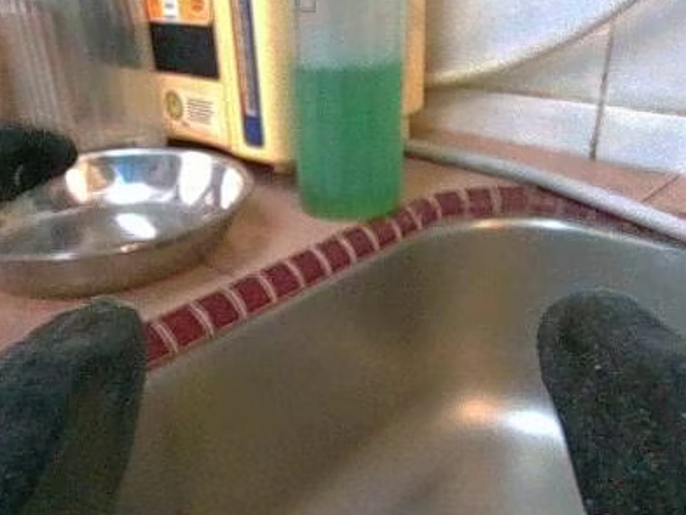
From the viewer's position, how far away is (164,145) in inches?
18.42

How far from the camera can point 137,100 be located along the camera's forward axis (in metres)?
0.45

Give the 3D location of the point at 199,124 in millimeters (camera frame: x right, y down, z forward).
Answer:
(-94, -86, 452)

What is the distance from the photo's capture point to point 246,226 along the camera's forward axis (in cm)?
38.6

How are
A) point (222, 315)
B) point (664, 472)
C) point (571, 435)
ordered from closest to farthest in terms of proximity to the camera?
1. point (664, 472)
2. point (571, 435)
3. point (222, 315)

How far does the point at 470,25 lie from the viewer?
50.3 centimetres

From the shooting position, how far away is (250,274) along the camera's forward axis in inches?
13.14

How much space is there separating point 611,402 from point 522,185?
1.203 feet

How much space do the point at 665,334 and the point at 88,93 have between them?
1.401 ft

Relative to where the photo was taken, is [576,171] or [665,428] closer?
[665,428]

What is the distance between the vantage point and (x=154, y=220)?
39.6cm

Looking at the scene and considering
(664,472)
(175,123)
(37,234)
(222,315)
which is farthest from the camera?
(175,123)

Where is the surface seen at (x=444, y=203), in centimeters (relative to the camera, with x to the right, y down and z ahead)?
(5.9, -3.2, 42.1)

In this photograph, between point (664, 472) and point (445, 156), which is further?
point (445, 156)

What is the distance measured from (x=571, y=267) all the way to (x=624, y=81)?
0.13 m

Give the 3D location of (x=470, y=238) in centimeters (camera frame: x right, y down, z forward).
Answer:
(7.3, -1.1, 41.3)

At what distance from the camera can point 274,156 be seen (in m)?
0.42

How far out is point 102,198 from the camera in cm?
41.6

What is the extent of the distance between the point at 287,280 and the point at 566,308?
24.8 cm

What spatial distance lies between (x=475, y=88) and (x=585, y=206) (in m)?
0.15

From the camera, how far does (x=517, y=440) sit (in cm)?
43.7

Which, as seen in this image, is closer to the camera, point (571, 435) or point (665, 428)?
point (665, 428)

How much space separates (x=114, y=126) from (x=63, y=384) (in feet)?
1.34
